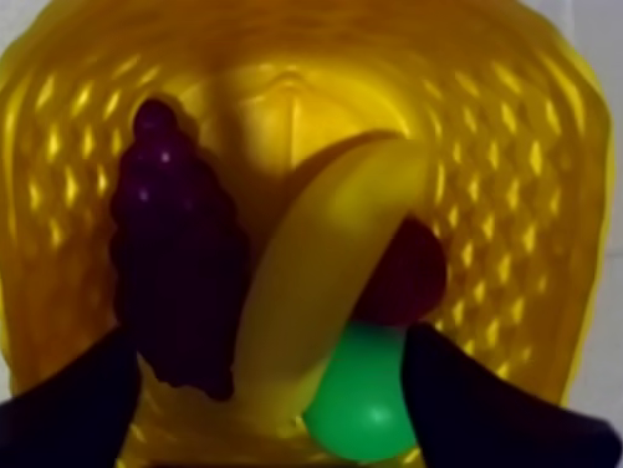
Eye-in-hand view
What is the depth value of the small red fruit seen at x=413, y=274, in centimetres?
19.1 centimetres
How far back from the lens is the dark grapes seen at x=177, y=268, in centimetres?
16.4 centimetres
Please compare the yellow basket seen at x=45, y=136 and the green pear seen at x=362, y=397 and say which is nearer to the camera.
The yellow basket
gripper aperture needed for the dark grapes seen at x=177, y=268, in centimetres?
5.1 centimetres
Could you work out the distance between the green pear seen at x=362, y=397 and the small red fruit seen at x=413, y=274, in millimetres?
54 millimetres
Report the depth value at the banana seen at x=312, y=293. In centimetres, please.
17.0 centimetres
